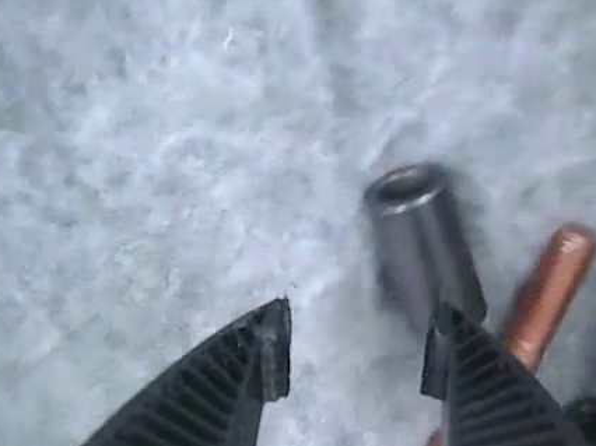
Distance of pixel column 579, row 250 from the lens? 13.2 centimetres.
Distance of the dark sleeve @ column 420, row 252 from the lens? 13.2 centimetres.
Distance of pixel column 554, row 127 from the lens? 12.7 centimetres.
